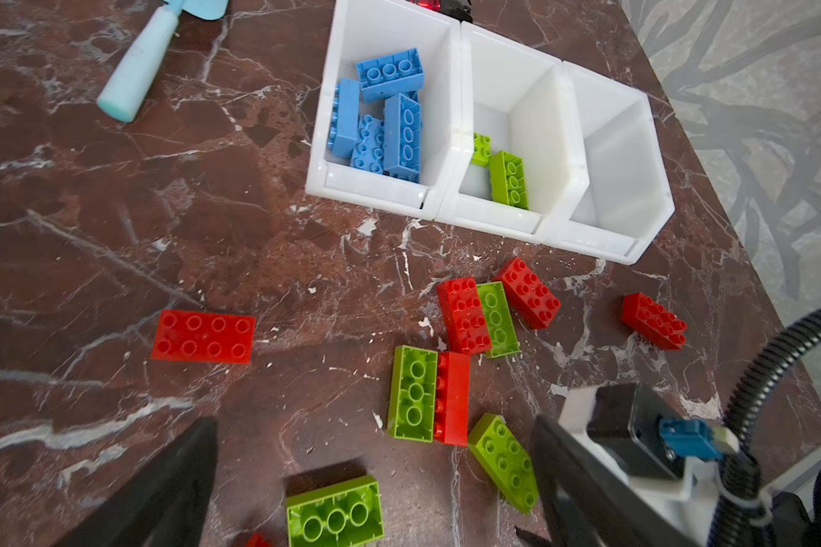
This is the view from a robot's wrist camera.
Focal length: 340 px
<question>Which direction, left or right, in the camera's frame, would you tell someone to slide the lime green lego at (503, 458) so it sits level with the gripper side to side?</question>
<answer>left</answer>
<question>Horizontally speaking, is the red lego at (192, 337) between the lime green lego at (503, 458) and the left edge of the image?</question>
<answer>yes</answer>
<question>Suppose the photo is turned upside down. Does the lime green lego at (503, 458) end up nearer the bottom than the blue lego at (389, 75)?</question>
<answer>no</answer>
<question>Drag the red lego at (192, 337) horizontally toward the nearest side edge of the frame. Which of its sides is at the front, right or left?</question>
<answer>left</answer>
